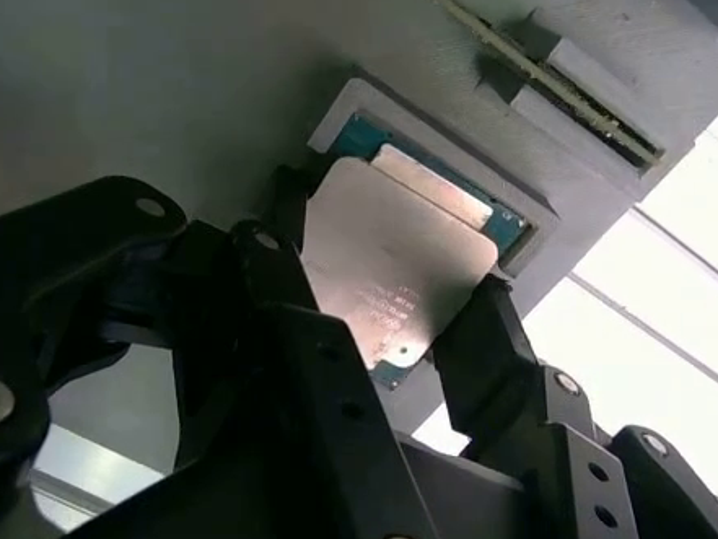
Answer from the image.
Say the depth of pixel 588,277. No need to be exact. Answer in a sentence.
Pixel 588,277 sits 174 mm from the camera.
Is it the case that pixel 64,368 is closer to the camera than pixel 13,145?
yes
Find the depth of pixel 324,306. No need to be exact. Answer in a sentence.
In this image, the depth of pixel 324,306 is roughly 146 mm.
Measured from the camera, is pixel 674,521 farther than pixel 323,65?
no
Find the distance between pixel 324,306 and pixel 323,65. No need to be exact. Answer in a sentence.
Going straight from pixel 324,306 to pixel 323,65 covers 53 mm.
